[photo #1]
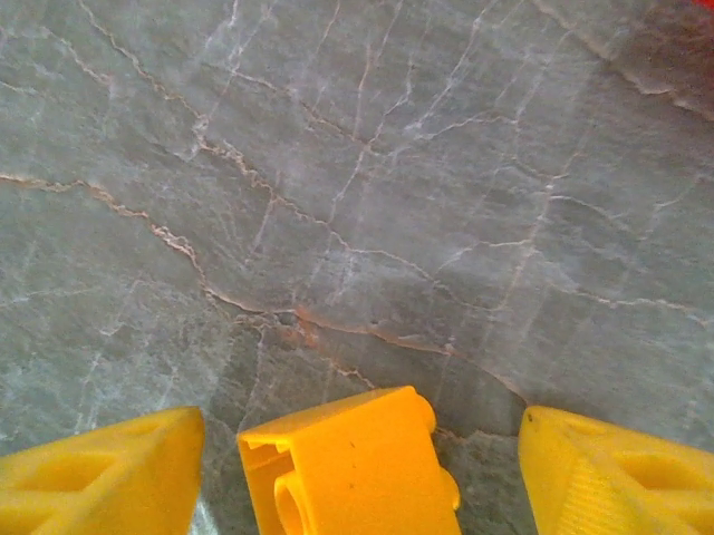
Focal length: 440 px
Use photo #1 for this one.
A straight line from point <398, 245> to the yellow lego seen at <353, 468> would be 5.1 centimeters long.
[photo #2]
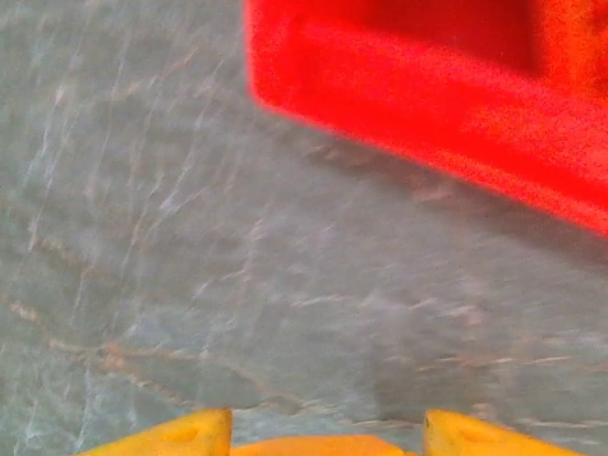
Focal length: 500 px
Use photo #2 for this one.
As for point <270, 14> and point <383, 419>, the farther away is point <383, 419>.
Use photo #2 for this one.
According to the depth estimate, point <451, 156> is 12.3 centimeters from the camera.
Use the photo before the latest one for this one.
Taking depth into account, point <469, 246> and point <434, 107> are 3.6 centimeters apart.
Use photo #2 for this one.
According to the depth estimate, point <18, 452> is 18.1 centimeters from the camera.
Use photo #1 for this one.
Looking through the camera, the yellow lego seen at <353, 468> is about 7.7 centimeters away.
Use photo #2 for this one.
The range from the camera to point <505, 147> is 11.6 centimeters.
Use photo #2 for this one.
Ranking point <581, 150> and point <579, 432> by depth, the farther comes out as point <579, 432>.
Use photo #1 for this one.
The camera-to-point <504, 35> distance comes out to 10.9 centimeters.
